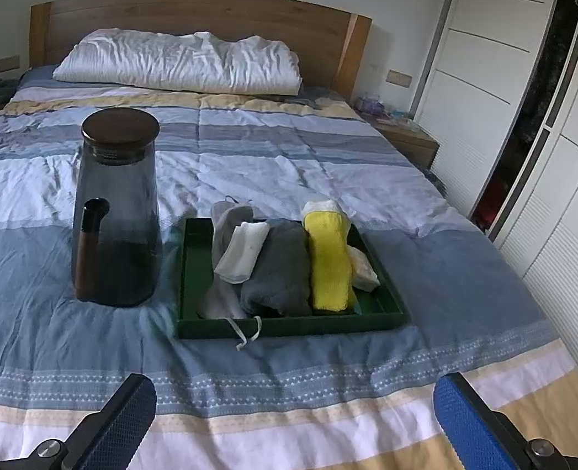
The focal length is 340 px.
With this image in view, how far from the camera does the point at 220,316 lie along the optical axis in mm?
410

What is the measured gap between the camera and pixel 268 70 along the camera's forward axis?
1.47 metres

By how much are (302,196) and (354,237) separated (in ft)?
0.62

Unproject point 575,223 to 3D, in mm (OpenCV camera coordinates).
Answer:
(1215, -95, 1097)

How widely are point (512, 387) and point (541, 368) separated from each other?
0.12 metres

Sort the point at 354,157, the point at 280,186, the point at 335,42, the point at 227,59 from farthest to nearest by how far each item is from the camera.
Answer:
the point at 335,42, the point at 227,59, the point at 354,157, the point at 280,186

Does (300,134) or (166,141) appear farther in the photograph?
(300,134)

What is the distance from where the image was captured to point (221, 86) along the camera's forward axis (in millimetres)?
1436

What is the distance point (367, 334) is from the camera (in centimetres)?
45.4

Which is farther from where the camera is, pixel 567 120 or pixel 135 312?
pixel 567 120

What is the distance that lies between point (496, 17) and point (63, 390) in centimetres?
236.4

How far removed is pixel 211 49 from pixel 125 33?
19.52 inches

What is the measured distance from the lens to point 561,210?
1.18 metres

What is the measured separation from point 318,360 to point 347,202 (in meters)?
0.47

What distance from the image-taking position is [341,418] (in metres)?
0.34

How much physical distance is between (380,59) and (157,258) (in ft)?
7.42

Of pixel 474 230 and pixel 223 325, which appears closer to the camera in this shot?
pixel 223 325

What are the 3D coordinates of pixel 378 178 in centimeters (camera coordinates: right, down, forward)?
(25.5, -16.7, 96.8)

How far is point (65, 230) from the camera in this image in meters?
0.51

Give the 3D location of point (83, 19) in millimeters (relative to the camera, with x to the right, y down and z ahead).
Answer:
(-1174, -1300, 1450)

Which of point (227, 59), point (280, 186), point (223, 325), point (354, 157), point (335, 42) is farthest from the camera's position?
point (335, 42)

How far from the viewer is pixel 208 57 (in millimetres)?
1413

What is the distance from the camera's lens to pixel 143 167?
1.062 ft
